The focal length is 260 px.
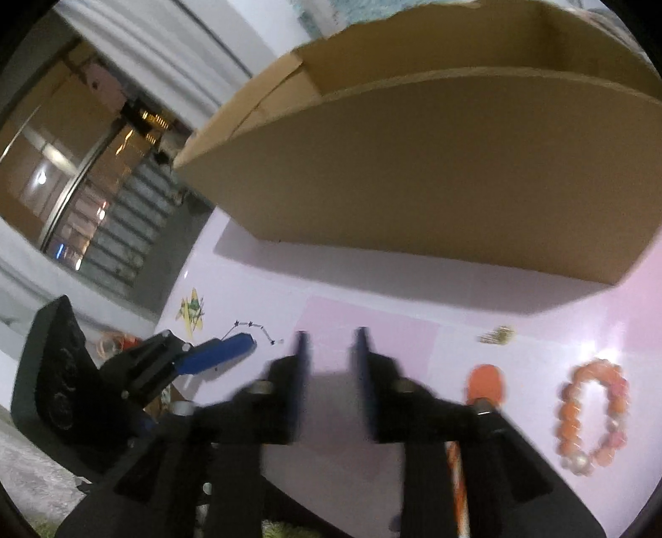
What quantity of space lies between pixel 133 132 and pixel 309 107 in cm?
251.5

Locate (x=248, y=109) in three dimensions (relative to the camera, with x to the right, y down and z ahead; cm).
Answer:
(-8.1, -15.7, 20.9)

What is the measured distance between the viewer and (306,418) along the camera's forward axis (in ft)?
0.450

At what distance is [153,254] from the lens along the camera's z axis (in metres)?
1.850

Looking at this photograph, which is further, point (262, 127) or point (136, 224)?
point (136, 224)

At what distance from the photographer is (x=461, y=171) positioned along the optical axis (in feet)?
0.252

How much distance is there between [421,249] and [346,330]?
0.066 m

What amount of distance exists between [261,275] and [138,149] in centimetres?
243.3

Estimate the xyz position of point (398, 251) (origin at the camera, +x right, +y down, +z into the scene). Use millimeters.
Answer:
(43, -11, 159)

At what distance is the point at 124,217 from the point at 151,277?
711 mm

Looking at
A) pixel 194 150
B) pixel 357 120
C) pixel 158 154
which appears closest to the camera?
pixel 357 120

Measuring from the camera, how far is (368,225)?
14.2 cm

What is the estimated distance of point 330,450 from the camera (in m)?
0.120

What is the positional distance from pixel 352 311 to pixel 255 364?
8.2 centimetres

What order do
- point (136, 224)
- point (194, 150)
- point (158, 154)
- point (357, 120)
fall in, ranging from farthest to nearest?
point (136, 224), point (158, 154), point (194, 150), point (357, 120)

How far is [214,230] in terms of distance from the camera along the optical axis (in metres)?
0.306

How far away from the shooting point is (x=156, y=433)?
2.12 inches

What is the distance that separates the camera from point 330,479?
11.0cm

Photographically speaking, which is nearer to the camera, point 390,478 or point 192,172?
point 390,478

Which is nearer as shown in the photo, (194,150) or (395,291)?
(395,291)

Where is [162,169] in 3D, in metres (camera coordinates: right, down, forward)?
(-1.549, -0.933, 1.884)

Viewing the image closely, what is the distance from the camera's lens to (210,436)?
0.207ft

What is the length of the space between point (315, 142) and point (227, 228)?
0.753ft
